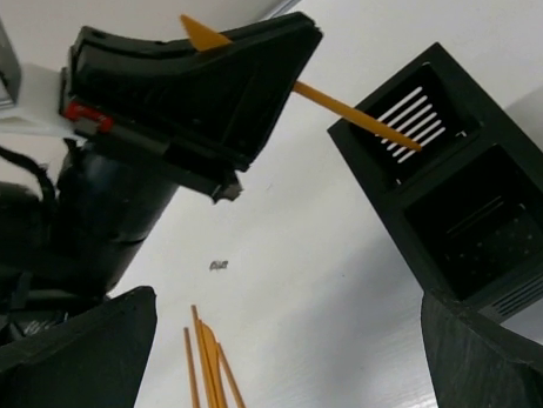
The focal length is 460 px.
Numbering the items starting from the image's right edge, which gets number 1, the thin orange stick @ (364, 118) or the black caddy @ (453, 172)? the black caddy
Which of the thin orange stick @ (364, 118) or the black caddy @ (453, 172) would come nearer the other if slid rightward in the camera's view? the thin orange stick
